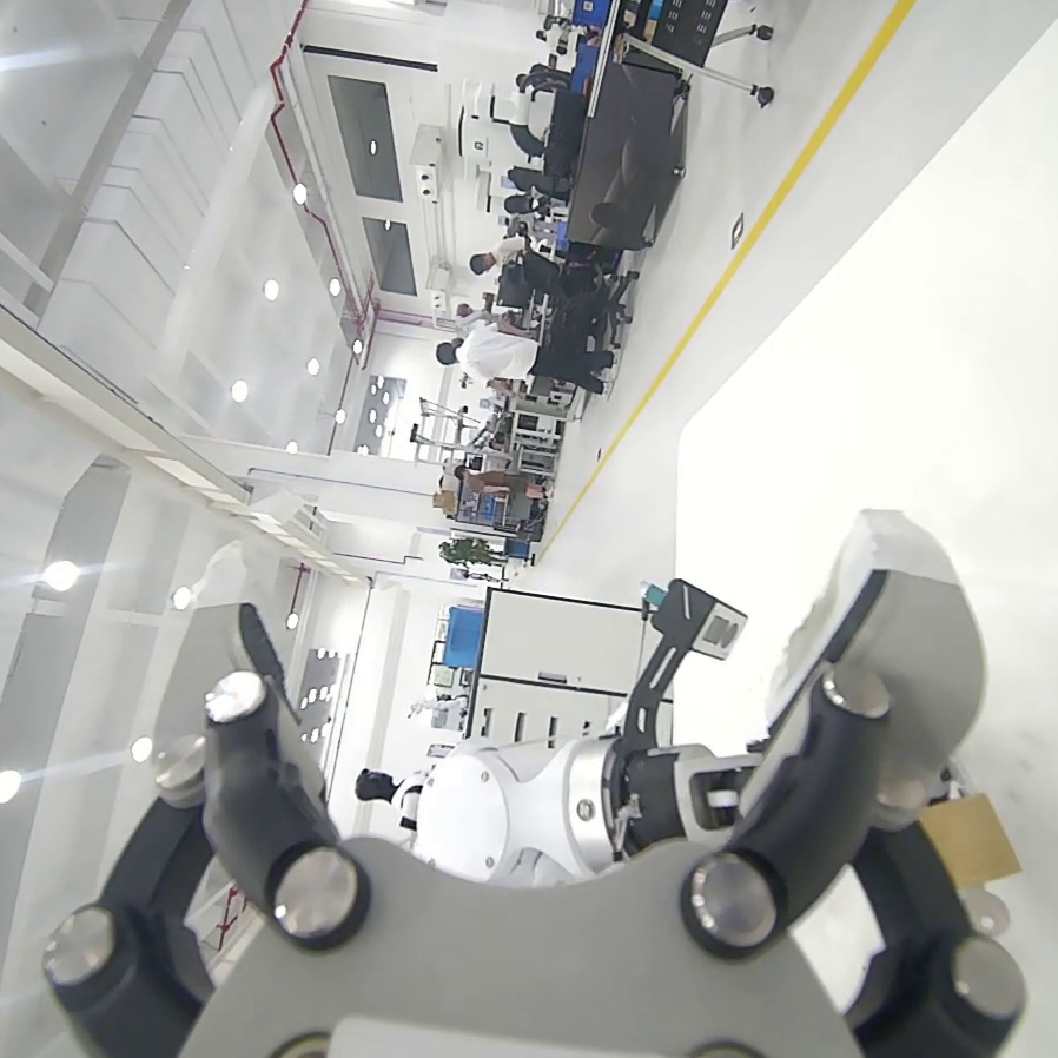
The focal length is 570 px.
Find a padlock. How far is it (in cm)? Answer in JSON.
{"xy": [971, 839], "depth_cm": 22.2}
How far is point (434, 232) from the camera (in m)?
6.322
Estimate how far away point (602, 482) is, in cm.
455.1
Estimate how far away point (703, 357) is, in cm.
275.6
